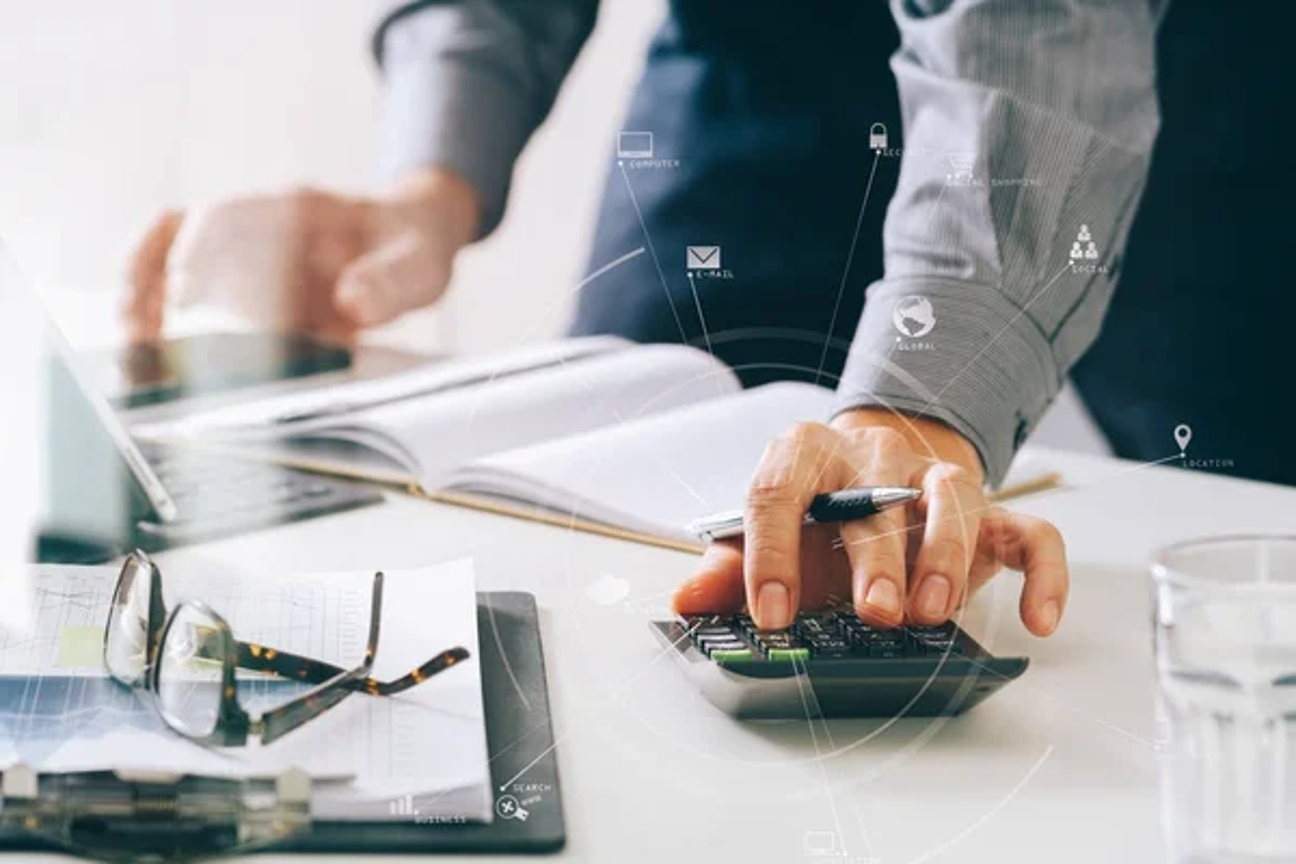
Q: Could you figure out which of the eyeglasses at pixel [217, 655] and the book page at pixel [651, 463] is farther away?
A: The book page.
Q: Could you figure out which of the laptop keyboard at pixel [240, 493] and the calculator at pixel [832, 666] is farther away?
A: The laptop keyboard.
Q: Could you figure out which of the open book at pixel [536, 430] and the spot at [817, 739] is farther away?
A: The open book at pixel [536, 430].
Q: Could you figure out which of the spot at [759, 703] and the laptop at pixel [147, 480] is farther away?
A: The laptop at pixel [147, 480].
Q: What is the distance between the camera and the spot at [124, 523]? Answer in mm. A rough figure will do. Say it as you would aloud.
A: One thousand one hundred thirty-two millimetres.
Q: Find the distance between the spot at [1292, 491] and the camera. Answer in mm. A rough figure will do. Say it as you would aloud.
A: One thousand one hundred ninety-six millimetres.
